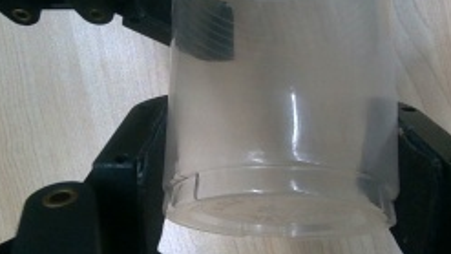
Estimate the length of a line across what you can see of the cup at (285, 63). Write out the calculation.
True size ≈ 4.8 cm
Opposite edges: (172, 63), (393, 63)
Apparent size = 393 - 172 = 221 px
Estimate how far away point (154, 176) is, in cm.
7.8
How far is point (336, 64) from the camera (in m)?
0.077
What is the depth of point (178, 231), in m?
0.200
